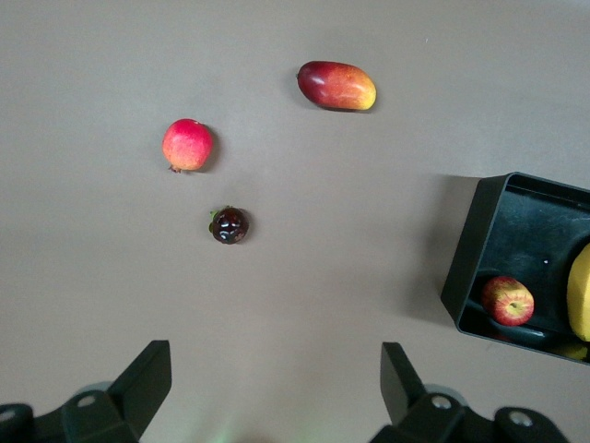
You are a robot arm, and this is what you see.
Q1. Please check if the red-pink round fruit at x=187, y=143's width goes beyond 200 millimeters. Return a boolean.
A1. false

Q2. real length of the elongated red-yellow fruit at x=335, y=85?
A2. 116 millimeters

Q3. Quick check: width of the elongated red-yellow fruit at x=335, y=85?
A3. 63 millimeters

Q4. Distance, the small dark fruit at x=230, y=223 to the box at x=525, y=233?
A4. 489 millimeters

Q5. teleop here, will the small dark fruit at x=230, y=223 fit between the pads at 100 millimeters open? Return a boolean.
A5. true

